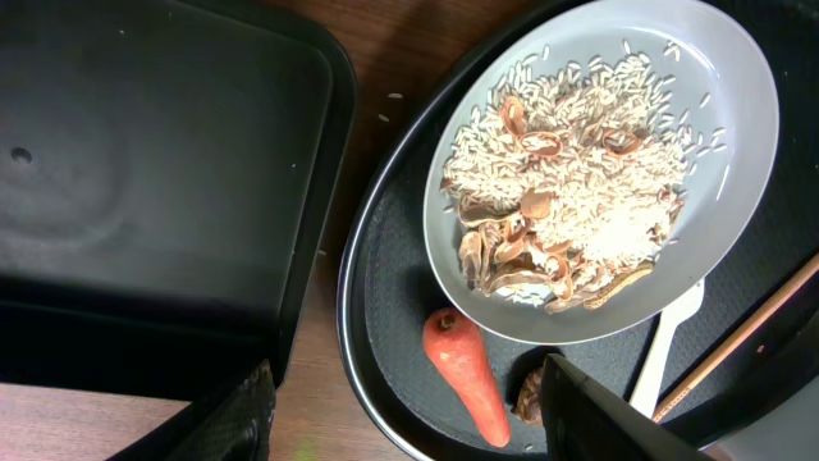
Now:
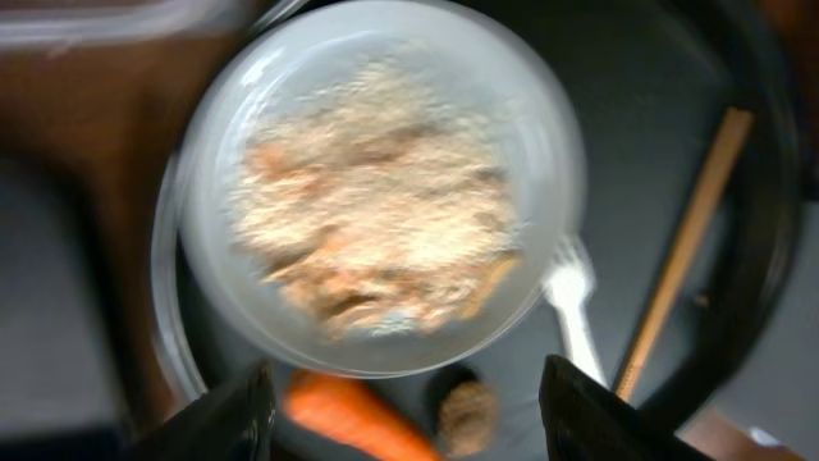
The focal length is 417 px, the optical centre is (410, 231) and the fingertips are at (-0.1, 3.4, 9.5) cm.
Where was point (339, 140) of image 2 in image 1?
[585, 117]
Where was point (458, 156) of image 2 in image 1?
[663, 167]
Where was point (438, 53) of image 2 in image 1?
[693, 66]
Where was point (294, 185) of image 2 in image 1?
[537, 144]
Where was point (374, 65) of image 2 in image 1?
[633, 58]
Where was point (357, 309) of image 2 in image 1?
[521, 273]
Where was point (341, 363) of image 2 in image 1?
[475, 316]
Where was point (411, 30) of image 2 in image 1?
[687, 36]
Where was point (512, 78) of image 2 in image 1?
[734, 112]
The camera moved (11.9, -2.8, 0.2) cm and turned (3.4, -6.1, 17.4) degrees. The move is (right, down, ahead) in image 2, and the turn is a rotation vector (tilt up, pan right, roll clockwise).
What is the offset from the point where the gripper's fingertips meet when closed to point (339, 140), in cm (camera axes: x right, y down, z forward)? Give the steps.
Same point in image 1: (585, 117)
Lens distortion: small
Corrected for the turn = (585, 117) rotated by (-3.4, 6.1, -17.4) degrees = (595, 83)
Disparity in x = 595 - 339 = 256 px
Pixels from centre = 595 - 410 = 185 px
Depth = (focal length · move right - pixels from centre · move ahead) / disparity = (417 · 11.9 - 185 · 0.2) / 256 = (4962.3 - 37) / 256 = 4925.3 / 256 = 19.2 cm
Right of the camera = (x - centre x) · depth / focal length = (339 - 410) · 19.2 / 417 = -3.3 cm
Down from the camera = (y - centre y) · depth / focal length = (140 - 231) · 19.2 / 417 = -4.2 cm
From the fingertips = (right, down, depth) - fingertips = (-3.3, -4.2, 19.2) - (-0.1, 3.4, 9.5) = (-3.2, -7.6, 9.7) cm
Between the fingers? no
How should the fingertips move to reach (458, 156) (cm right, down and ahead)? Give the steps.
Same point in image 1: (663, 167)
Lens distortion: small
Corrected for the turn = (663, 167) rotated by (-3.4, 6.1, -17.4) degrees = (694, 105)
Disparity in x = 694 - 458 = 236 px
Pixels from centre = 694 - 410 = 284 px
Depth = (focal length · move right - pixels from centre · move ahead) / disparity = (417 · 11.9 - 284 · 0.2) / 236 = (4962.3 - 56.8) / 236 = 4905.5 / 236 = 20.8 cm
Right of the camera = (x - centre x) · depth / focal length = (458 - 410) · 20.8 / 417 = 2.4 cm
Down from the camera = (y - centre y) · depth / focal length = (156 - 231) · 20.8 / 417 = -3.7 cm
From the fingertips = (right, down, depth) - fingertips = (2.4, -3.7, 20.8) - (-0.1, 3.4, 9.5) = (2.5, -7.1, 11.3) cm
Between the fingers? no
